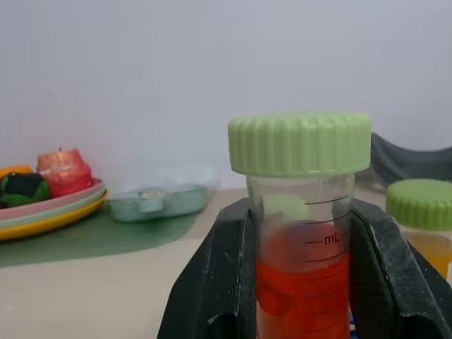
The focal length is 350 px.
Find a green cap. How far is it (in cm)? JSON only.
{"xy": [278, 145], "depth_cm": 7.0}
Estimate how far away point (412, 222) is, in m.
0.14
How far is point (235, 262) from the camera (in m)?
0.07
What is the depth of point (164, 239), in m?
0.41
